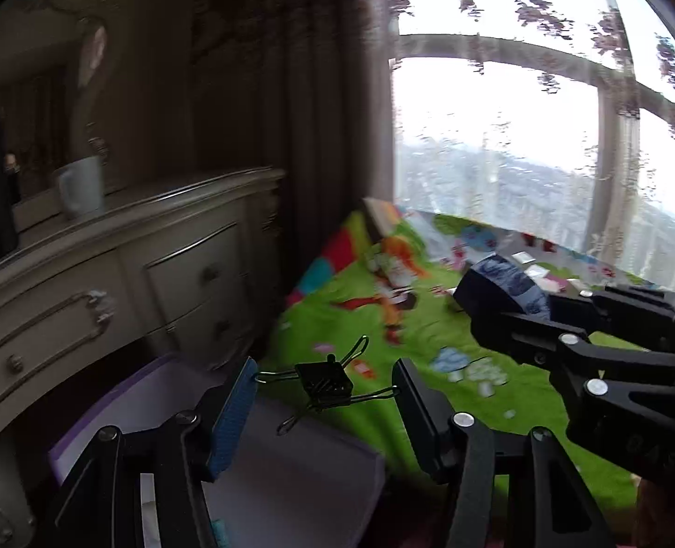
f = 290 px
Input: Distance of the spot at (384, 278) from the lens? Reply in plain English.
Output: The spot at (384, 278) appears at a camera distance of 0.492m.
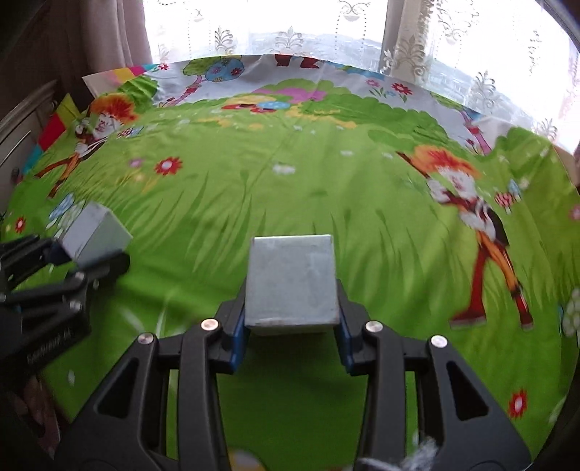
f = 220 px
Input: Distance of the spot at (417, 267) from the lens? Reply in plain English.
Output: The spot at (417, 267) appears at a camera distance of 0.140m.
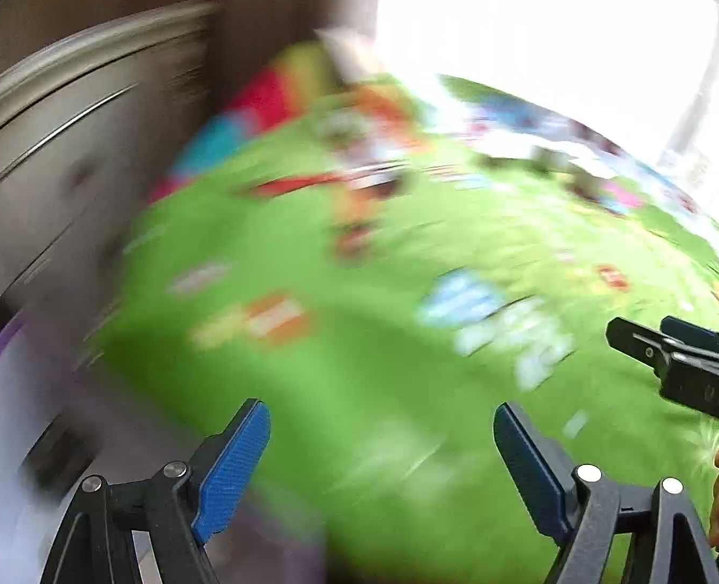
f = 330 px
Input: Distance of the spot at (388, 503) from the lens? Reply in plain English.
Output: The spot at (388, 503) appears at a camera distance of 0.120m.
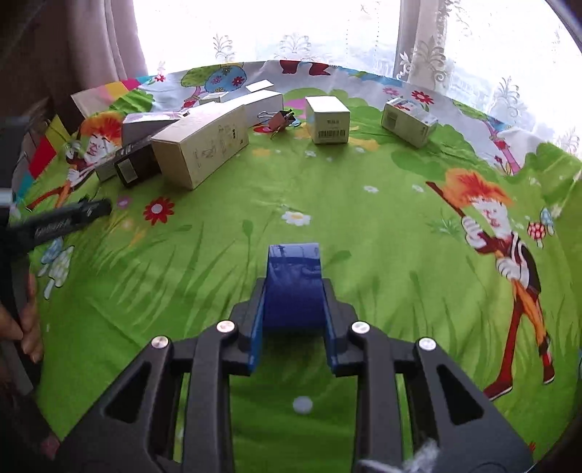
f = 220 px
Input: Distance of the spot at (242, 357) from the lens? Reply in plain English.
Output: The spot at (242, 357) appears at a camera distance of 0.065m.
